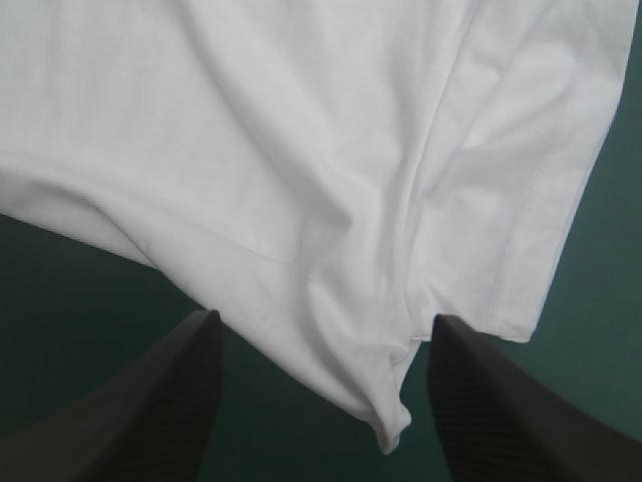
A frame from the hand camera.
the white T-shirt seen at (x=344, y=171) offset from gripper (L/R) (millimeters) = 11 right
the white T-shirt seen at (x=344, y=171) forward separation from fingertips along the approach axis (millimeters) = 145
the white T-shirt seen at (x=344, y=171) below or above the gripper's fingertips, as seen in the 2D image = above
